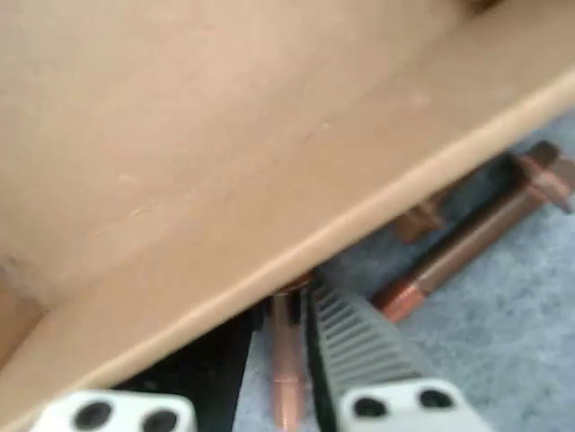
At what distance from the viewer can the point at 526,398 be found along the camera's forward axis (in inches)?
5.24

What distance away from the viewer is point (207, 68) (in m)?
0.096

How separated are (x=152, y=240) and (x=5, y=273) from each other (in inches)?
1.67

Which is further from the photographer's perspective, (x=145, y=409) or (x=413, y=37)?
(x=413, y=37)

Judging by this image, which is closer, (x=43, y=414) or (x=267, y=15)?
(x=43, y=414)

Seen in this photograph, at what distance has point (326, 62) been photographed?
9.6 centimetres

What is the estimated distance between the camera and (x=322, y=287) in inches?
4.36

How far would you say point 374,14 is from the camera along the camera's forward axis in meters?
0.092

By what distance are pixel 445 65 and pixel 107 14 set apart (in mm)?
74

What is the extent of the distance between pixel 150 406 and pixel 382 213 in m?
0.053

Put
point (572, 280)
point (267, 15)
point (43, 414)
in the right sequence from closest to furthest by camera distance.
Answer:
1. point (43, 414)
2. point (267, 15)
3. point (572, 280)

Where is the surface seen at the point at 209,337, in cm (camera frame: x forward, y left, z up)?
(9.7, 1.9, -2.9)

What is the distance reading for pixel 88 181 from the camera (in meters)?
0.107

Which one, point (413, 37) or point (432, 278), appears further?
point (432, 278)

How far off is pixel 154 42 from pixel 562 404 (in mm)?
164

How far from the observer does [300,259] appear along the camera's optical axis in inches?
2.55

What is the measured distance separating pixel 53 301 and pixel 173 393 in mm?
65

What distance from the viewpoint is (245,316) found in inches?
4.43

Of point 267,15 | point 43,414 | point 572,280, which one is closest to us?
point 43,414

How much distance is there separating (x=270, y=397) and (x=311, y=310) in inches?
1.91

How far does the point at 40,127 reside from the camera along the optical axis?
10.1cm

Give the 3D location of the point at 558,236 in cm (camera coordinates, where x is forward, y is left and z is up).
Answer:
(11.1, -7.4, -0.6)

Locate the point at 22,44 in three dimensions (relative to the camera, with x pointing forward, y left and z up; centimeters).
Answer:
(9.2, 6.0, 3.9)
